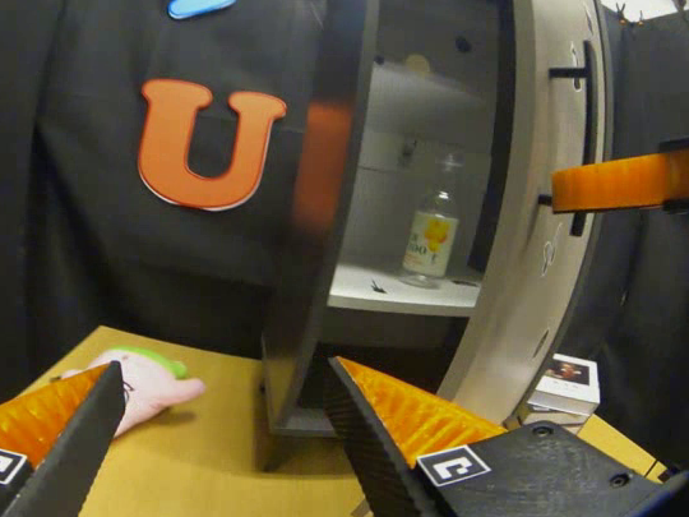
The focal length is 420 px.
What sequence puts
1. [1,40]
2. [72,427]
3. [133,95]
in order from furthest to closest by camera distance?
[133,95] > [1,40] > [72,427]

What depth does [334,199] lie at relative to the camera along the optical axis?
0.396m

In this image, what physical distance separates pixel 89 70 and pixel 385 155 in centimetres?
67.6

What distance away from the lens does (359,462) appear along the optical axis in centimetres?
11.7

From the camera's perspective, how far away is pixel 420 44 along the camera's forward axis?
660 millimetres

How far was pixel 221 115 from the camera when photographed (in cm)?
78.9

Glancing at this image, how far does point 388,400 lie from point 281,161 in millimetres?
779

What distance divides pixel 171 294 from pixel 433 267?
59.5 cm

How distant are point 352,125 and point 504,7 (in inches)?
24.12

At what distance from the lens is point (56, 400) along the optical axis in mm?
99

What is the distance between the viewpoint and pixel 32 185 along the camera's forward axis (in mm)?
691

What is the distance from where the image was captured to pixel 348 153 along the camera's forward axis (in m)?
0.379

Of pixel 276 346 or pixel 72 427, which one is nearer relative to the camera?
pixel 72 427

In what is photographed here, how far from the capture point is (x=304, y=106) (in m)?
0.832

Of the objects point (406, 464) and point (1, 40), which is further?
point (1, 40)

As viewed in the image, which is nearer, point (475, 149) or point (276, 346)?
point (276, 346)

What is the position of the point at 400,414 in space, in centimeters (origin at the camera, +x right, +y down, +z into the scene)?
(2.0, 5.5, 11.9)

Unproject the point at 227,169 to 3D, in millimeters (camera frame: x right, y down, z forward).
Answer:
(-244, -213, 815)

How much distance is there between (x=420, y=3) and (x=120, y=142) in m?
0.713

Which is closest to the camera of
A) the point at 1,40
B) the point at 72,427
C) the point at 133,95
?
the point at 72,427

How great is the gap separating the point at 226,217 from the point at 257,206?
0.072 metres

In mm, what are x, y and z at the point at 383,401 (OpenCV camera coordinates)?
(15, 53, 128)

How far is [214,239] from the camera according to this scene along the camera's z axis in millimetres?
841
